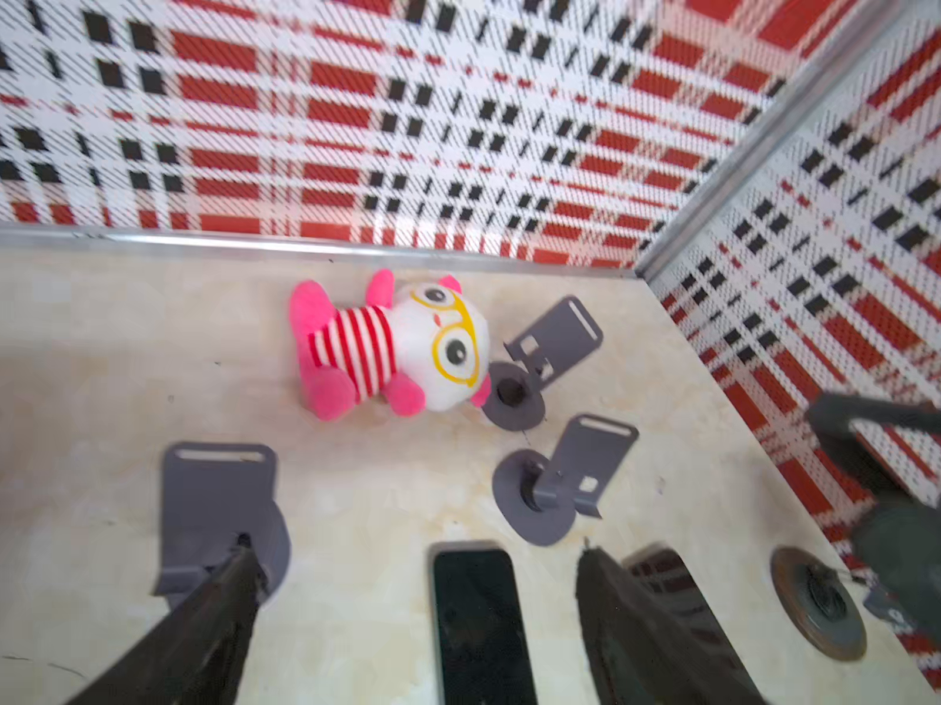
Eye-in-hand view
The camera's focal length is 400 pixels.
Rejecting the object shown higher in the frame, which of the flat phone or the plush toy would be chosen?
the flat phone
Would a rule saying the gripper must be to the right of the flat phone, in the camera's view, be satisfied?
no
